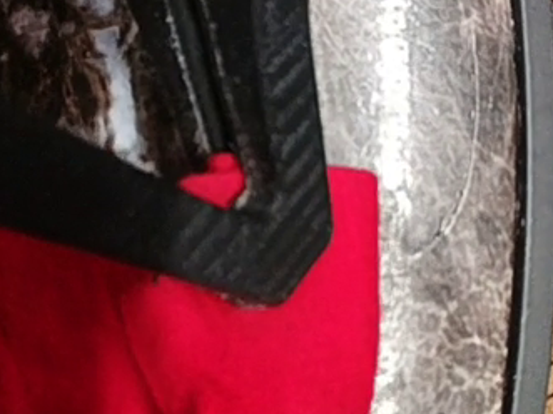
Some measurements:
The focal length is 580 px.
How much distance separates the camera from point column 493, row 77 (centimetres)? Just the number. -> 10.8
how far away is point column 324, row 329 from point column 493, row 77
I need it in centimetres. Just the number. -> 6.2
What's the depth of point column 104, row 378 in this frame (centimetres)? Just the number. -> 9.4
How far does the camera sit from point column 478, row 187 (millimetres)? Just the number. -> 107
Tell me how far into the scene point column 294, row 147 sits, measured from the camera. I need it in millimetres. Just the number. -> 70
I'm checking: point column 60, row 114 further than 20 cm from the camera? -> no
